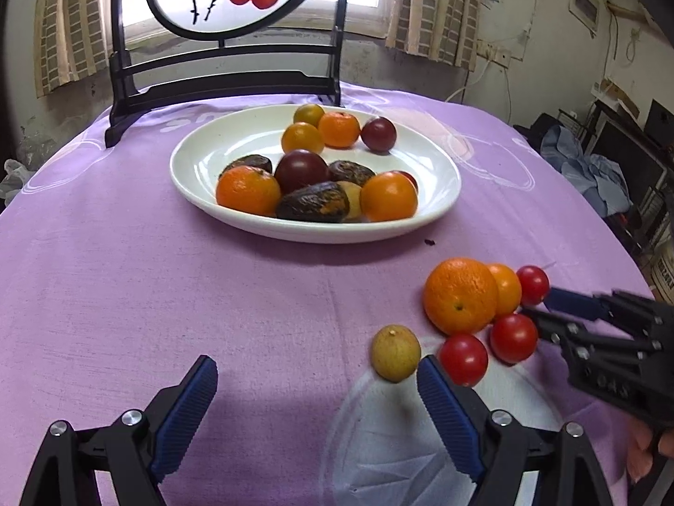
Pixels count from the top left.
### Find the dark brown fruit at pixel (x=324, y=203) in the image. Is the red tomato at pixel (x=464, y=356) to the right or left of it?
Right

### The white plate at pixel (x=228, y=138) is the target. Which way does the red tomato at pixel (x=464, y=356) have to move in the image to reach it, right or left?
Left

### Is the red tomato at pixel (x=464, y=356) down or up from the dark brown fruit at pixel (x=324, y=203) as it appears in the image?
Down

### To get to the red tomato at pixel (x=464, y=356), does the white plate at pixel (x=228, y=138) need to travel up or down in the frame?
Down

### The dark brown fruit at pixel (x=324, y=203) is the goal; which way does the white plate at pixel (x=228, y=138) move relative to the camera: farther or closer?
Closer

